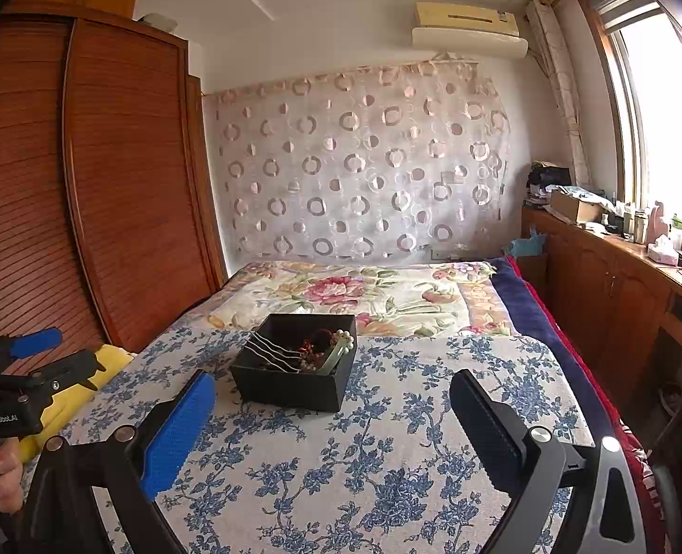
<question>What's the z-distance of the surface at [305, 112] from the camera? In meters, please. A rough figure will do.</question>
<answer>Roughly 1.93 m from the viewpoint.</answer>
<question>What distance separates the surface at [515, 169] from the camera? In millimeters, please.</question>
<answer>1806 mm, roughly.</answer>
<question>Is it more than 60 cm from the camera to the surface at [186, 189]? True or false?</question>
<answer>true</answer>
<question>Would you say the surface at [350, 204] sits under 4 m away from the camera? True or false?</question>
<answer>true</answer>
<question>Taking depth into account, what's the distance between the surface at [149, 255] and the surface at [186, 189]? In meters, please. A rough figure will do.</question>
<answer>About 0.41 m, straight-line.</answer>
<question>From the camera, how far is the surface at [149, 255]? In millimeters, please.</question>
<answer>Depth: 1012 mm.</answer>
